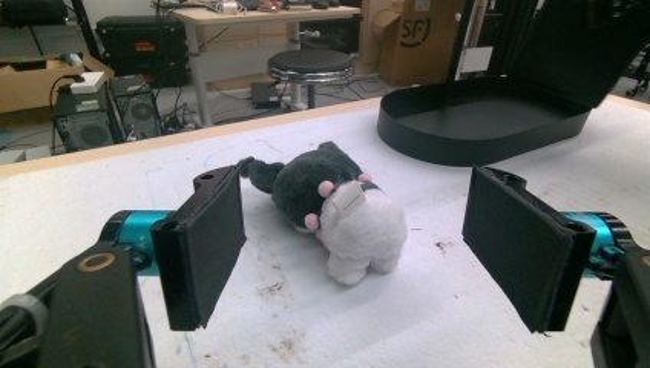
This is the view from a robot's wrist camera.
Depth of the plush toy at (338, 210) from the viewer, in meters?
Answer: 0.190 m
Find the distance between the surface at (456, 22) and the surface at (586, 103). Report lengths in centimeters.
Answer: 251.7 cm
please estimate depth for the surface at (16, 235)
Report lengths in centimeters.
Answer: 23.7 cm
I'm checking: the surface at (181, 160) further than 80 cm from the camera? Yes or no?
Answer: No
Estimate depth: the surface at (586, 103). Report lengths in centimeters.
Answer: 42.5 cm
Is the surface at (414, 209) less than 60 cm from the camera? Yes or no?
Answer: Yes
